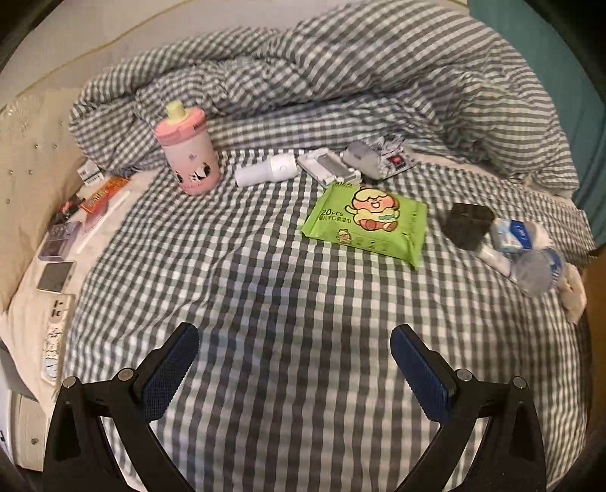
Looking at the spot at pixel (452, 182) and the spot at pixel (193, 415), what sits nearer the lens is the spot at pixel (193, 415).
Looking at the spot at pixel (456, 371) and the spot at pixel (191, 292), what sits nearer the lens is the spot at pixel (456, 371).
Looking at the spot at pixel (292, 125) and the spot at pixel (382, 355), what sits nearer the lens is the spot at pixel (382, 355).
From where the picture was taken, the spot at pixel (456, 334) is about 0.192m away.
A string stretched from the spot at pixel (191, 292) to the spot at pixel (292, 125) would measure 0.319m.
In the real scene, the spot at pixel (456, 334) and the spot at pixel (452, 182) are separated by 0.274m, point to point.
